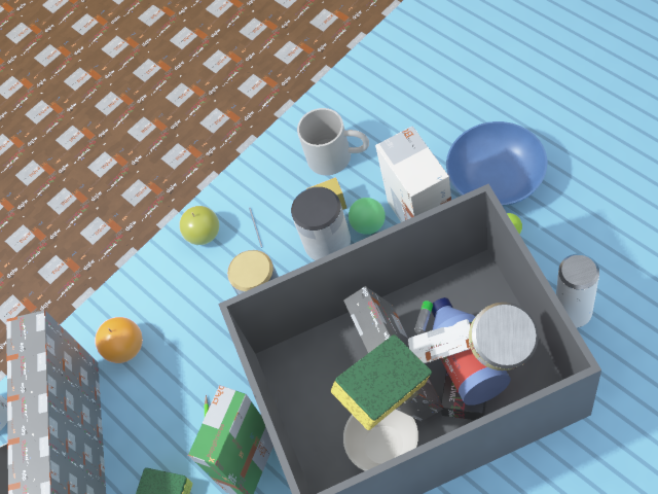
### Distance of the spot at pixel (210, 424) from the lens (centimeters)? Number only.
118

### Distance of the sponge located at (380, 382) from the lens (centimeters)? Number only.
118

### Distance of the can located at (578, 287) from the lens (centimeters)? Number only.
124

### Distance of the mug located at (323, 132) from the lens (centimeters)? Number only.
157

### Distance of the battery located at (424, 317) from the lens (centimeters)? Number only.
130

